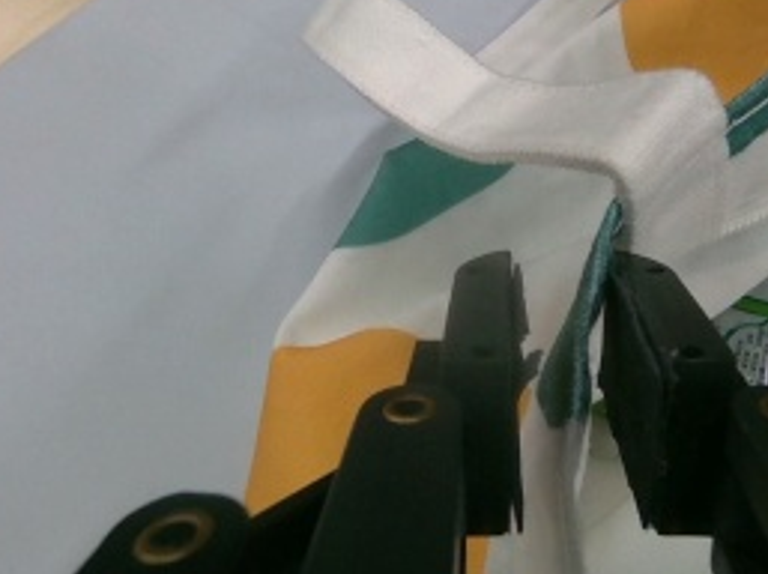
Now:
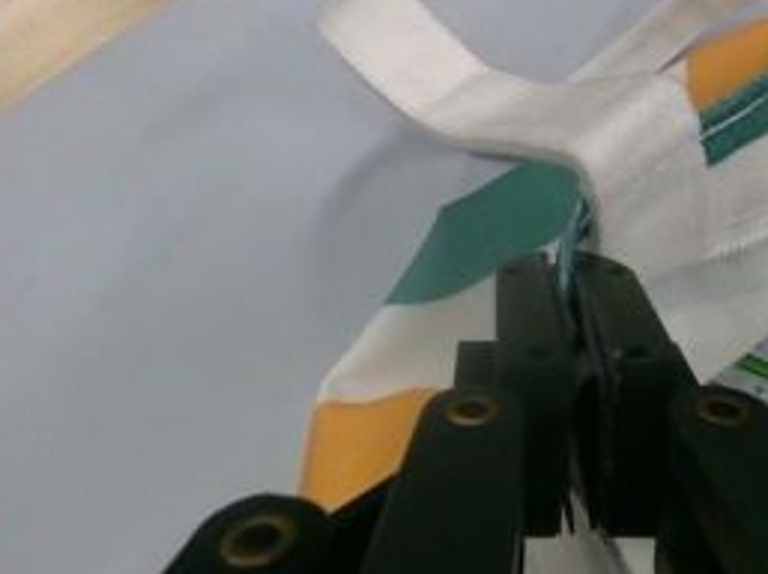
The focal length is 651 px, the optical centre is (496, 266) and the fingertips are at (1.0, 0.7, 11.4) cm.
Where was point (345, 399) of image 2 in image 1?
[300, 342]
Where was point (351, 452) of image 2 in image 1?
[307, 395]
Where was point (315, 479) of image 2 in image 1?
[273, 424]
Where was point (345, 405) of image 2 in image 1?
[300, 348]
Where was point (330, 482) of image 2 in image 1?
[287, 426]
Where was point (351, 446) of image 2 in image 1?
[307, 389]
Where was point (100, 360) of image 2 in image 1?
[60, 325]
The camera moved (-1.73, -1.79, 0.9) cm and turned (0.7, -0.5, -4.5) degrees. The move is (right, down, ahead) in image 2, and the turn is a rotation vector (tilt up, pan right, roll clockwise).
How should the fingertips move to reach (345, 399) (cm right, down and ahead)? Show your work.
Match in image 1: (300, 342)
Lens distortion: small
With the camera's turn undone = (300, 342) rotated by (-0.7, 0.5, 4.5) degrees = (300, 334)
Parallax in y = 334 - 399 = -65 px
Pixels from centre = 334 - 266 = 68 px
Depth = (focal length * move down - pixels from centre * move ahead) / parallax = (651 * (-1.79) - 68 * 0.9) / (-65) = (-1165.29 - 61.2) / (-65) = -1226.49 / (-65) = 18.9 cm
Right of the camera = (x - centre x) * depth / focal length = (345 - 496) * 18.9 / 651 = -4.4 cm
Down from the camera = (y - centre y) * depth / focal length = (399 - 266) * 18.9 / 651 = 3.9 cm
Offset = (right, down, depth) - fingertips = (-4.4, 3.9, 18.9) - (1.0, 0.7, 11.4) = (-5.4, 3.2, 7.5) cm
Is that point where the fingertips would close? no
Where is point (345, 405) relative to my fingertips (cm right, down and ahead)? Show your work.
Match in image 1: (300, 348)
Lens distortion: small
With the camera's turn undone = (300, 348) rotated by (-0.7, 0.5, 4.5) degrees = (300, 340)
Parallax in y = 340 - 405 = -65 px
Pixels from centre = 340 - 266 = 74 px
Depth = (focal length * move down - pixels from centre * move ahead) / parallax = (651 * (-1.79) - 74 * 0.9) / (-65) = (-1165.29 - 66.6) / (-65) = -1231.89 / (-65) = 19.0 cm
Right of the camera = (x - centre x) * depth / focal length = (345 - 496) * 19.0 / 651 = -4.4 cm
Down from the camera = (y - centre y) * depth / focal length = (405 - 266) * 19.0 / 651 = 4.1 cm
Offset = (right, down, depth) - fingertips = (-4.4, 4.1, 19.0) - (1.0, 0.7, 11.4) = (-5.4, 3.4, 7.6) cm
Is that point where the fingertips would close? no
